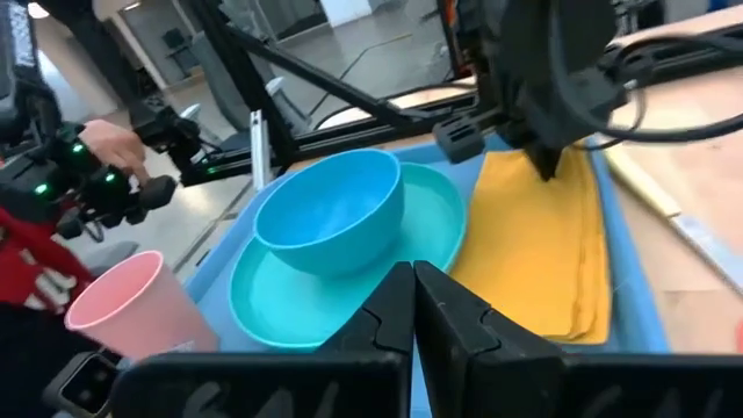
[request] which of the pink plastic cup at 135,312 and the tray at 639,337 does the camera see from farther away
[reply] the pink plastic cup
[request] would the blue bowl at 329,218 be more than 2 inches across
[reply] yes
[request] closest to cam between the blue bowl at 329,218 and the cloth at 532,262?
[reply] the cloth
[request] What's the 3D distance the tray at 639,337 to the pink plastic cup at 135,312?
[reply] 34.8 centimetres
